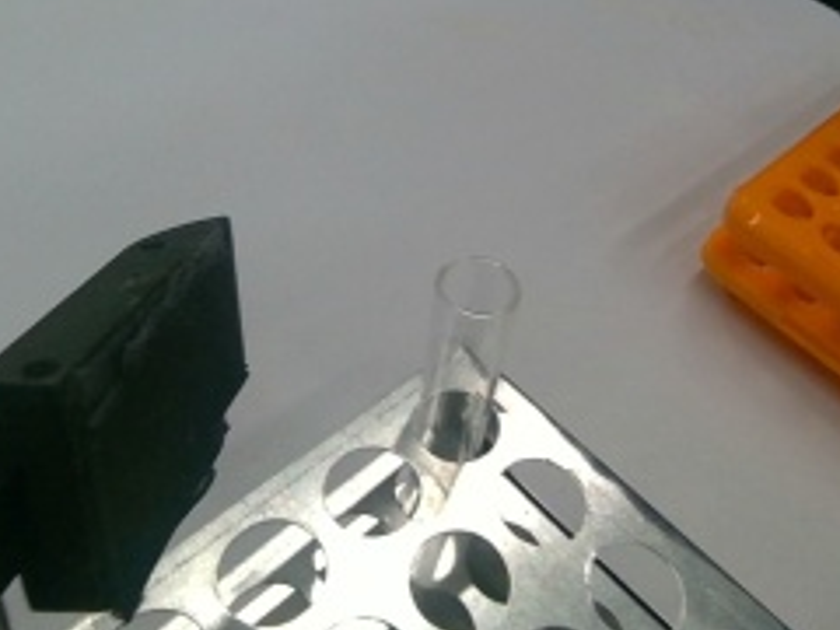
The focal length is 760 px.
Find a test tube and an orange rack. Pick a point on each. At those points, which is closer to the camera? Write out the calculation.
Test tube: pixel (449, 428), depth ~ 15.0 cm
Orange rack: pixel (789, 246), depth ~ 26.1 cm
Compare the depths: 15.0 < 26.1
Closer to the camera: test tube
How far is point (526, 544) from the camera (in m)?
0.143
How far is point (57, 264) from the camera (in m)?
0.256
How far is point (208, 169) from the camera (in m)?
0.300
